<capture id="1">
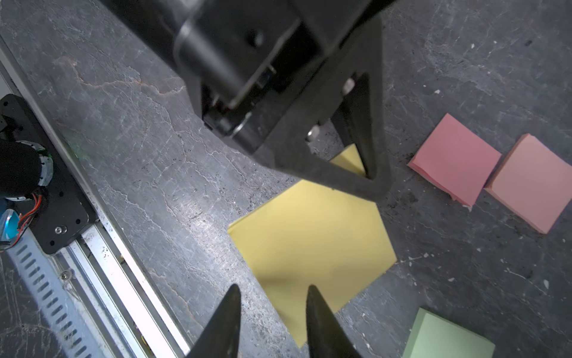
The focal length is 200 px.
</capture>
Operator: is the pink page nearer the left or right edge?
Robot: Right
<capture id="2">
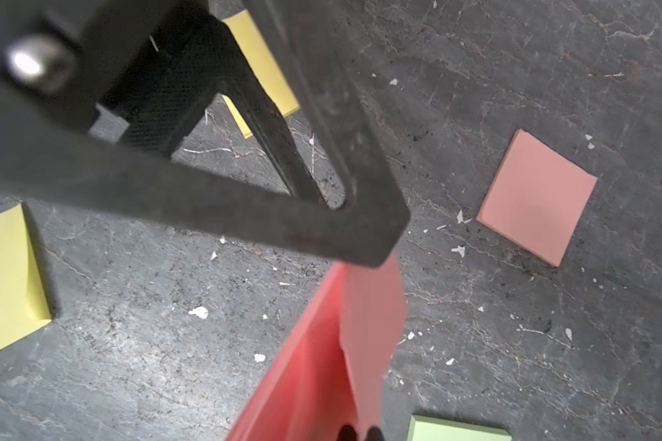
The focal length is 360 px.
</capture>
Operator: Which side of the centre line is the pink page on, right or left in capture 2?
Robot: Right
